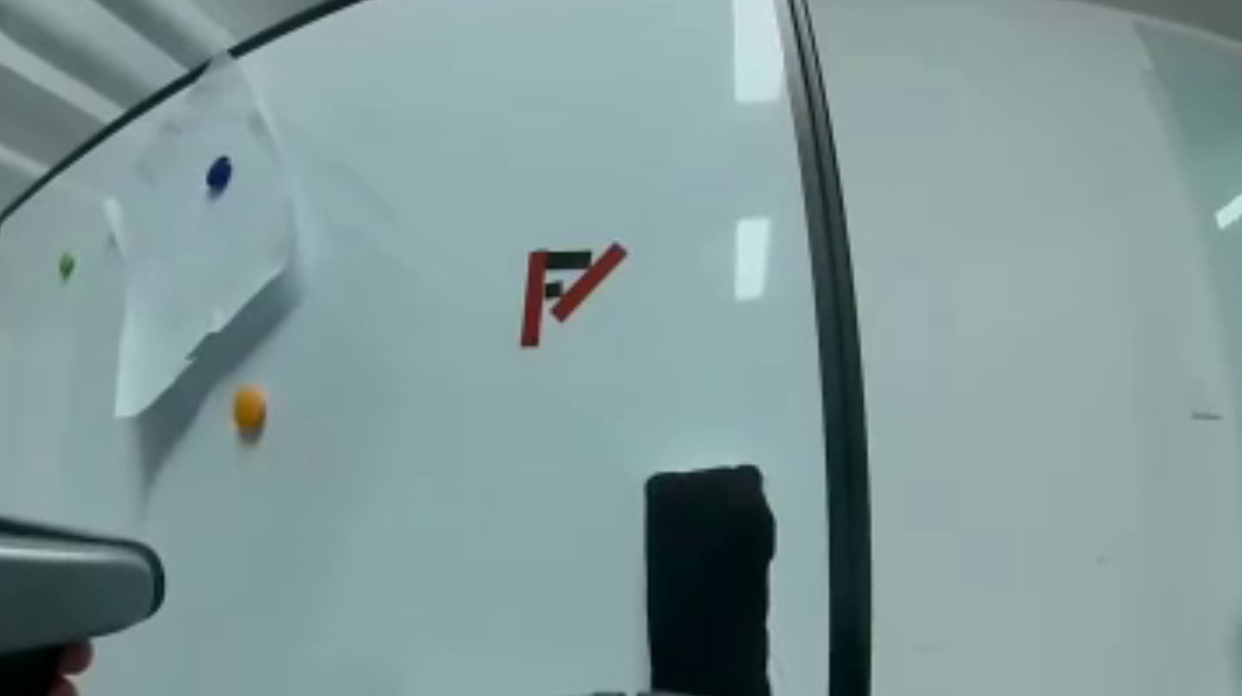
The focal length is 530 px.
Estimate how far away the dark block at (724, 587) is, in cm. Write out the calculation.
Real size ≈ 5.7 cm
Opposite edges: (648, 587), (767, 587)
Size in pixels = 767 - 648 = 119 px
Depth = focal length · real size / size in pixels = 530 · 5.7 / 119 = 25.4 cm
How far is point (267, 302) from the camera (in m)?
0.331
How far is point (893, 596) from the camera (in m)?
0.881
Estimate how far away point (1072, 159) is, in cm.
88.3
